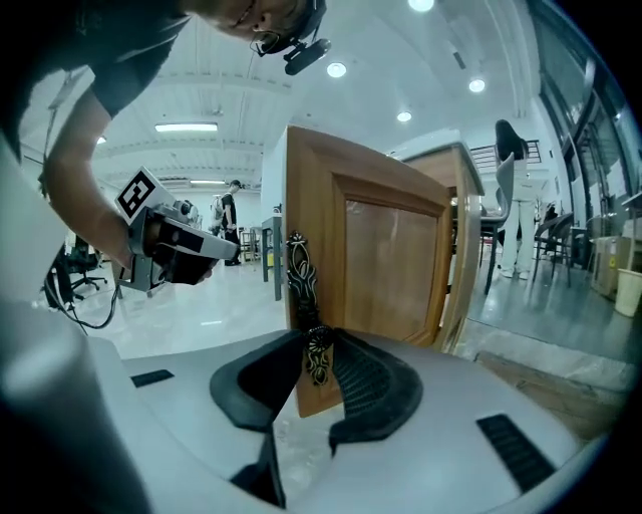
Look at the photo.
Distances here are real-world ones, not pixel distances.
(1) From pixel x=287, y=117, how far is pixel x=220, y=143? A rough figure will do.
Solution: 1.7 m
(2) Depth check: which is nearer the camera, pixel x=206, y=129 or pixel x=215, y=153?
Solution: pixel x=206, y=129
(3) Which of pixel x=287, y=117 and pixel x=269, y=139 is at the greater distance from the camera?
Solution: pixel x=269, y=139
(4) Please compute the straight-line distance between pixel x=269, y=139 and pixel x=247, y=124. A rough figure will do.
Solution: 0.5 m
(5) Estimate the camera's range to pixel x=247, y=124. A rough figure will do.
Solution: 2.2 m
